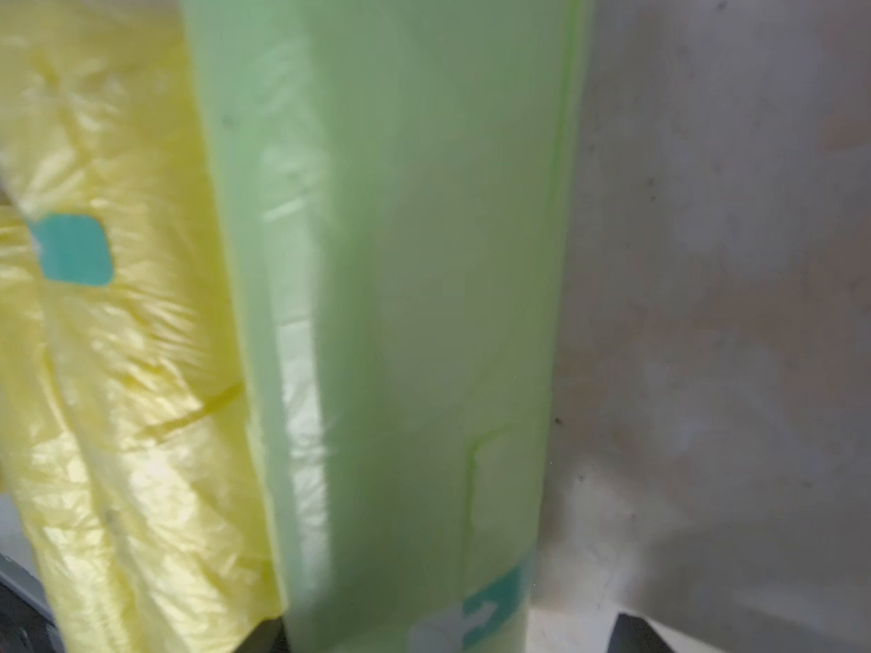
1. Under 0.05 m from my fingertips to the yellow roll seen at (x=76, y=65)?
no
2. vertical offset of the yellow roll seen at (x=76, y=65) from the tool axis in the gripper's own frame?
0.093 m up
